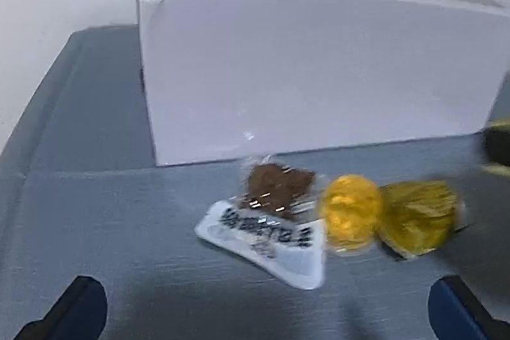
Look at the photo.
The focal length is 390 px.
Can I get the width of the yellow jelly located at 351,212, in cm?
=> Probably around 3.5cm.
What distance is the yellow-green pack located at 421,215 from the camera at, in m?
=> About 0.205m.
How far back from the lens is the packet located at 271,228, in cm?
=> Somewhere near 22.3cm.
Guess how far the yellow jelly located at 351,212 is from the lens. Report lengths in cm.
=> It's 21.5cm away.
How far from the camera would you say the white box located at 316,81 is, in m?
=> Somewhere near 0.244m.
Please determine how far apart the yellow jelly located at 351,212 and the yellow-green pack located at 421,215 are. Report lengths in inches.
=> About 1.6in, straight-line.
